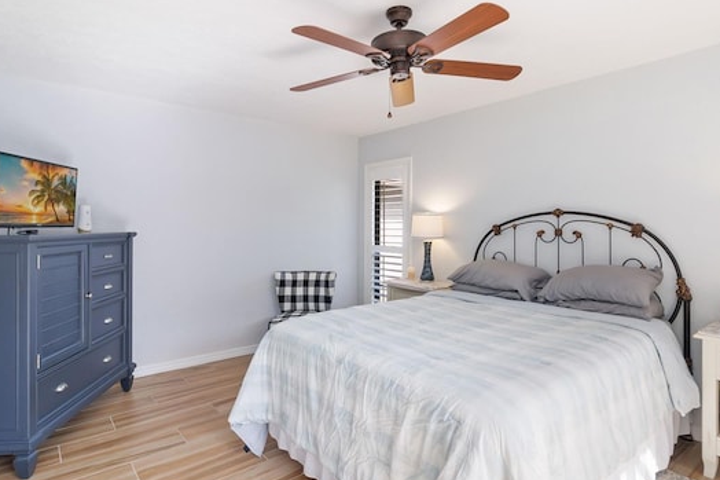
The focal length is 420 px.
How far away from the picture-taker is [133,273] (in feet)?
12.3

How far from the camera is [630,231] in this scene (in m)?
3.06

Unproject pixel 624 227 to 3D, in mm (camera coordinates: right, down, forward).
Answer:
(1934, -90, 3102)

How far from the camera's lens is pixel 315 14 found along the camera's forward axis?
2.22m

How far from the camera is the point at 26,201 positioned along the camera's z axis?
2632mm

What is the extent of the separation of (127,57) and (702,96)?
12.3 ft

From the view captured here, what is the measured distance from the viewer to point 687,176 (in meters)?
2.80

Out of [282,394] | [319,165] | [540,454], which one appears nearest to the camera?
[540,454]

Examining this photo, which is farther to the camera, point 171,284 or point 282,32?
point 171,284

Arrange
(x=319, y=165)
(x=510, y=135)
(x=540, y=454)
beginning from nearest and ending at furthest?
1. (x=540, y=454)
2. (x=510, y=135)
3. (x=319, y=165)

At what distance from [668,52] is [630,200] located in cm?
98

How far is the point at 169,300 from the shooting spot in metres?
3.96

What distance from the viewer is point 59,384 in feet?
8.34

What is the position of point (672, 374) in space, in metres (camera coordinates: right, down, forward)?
(1.73, 0.74, 2.34)

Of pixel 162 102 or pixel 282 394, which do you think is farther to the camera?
pixel 162 102

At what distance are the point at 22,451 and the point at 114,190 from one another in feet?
6.92

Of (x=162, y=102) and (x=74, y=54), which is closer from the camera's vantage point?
(x=74, y=54)

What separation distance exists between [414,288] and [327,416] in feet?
6.97

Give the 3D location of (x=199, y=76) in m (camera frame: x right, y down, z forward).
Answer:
(-1.21, -1.23, 3.16)

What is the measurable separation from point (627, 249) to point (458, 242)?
1.51 meters

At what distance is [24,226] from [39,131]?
1066mm

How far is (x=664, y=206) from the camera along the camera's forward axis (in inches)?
114

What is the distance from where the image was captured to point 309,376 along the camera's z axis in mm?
2199
